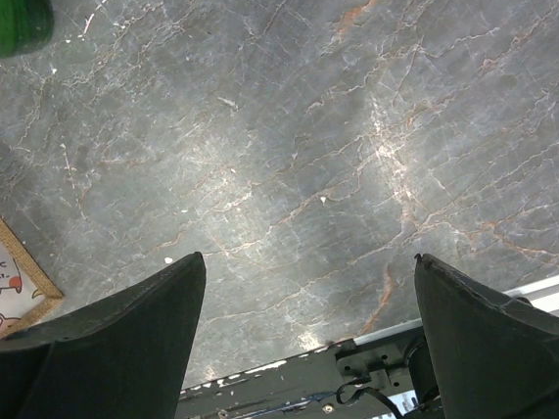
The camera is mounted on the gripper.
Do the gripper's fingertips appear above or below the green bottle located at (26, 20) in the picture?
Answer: Below.
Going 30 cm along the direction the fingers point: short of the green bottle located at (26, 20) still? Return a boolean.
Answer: False
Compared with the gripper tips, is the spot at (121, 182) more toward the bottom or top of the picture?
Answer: Top.
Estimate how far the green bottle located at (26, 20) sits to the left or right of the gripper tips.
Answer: 7.4 in left.
